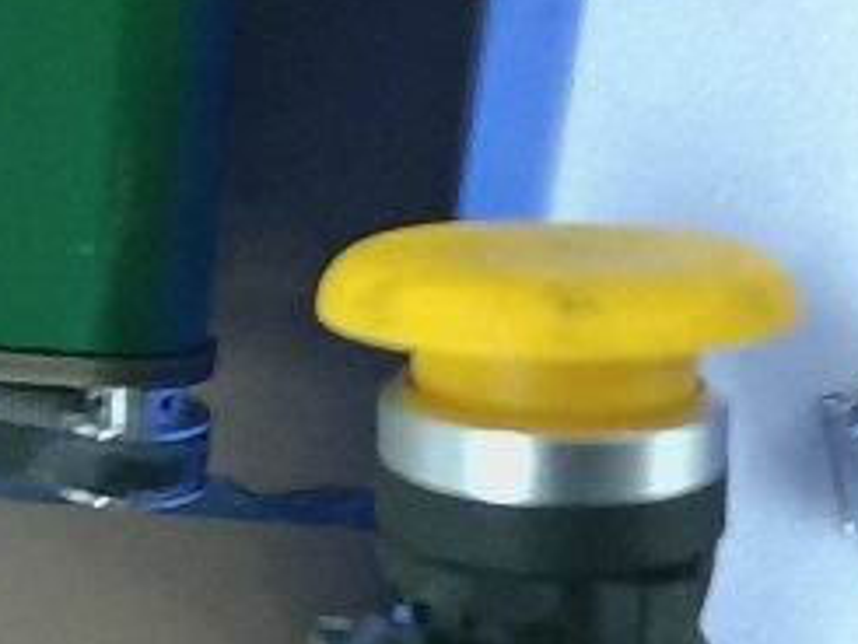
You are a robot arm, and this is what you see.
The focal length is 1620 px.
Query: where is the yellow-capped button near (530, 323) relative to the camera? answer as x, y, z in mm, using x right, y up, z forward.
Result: [9, -2, 134]
